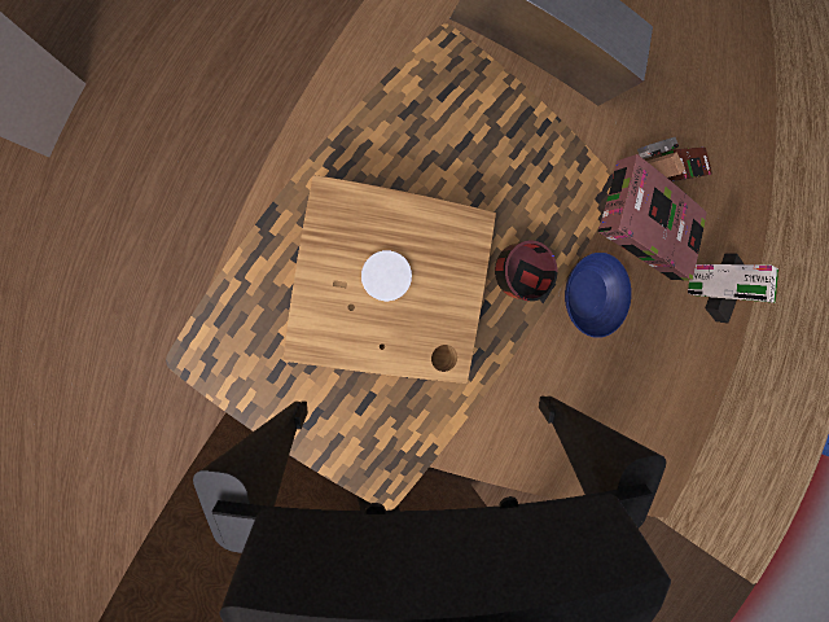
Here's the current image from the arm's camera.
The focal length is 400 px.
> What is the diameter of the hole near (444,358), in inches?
1 in
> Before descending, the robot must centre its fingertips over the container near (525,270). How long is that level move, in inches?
8 in
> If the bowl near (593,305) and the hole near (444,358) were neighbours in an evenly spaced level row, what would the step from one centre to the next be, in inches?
9 in
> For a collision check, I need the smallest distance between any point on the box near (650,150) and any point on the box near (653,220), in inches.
1 in
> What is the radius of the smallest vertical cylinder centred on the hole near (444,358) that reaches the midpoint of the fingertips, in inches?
3 in
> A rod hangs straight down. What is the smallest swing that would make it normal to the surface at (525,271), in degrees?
0 degrees
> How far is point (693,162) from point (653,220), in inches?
6 in
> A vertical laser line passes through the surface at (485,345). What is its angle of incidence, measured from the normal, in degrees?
0 degrees
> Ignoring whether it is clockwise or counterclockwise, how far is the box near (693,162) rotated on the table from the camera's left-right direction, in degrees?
15 degrees
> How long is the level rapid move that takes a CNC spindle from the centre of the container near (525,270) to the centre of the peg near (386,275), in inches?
7 in
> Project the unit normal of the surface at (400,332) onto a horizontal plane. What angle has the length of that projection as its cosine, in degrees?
90 degrees
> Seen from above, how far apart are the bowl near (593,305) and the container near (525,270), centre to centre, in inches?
4 in
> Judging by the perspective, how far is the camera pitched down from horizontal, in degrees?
77 degrees
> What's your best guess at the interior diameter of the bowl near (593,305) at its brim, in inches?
4 in
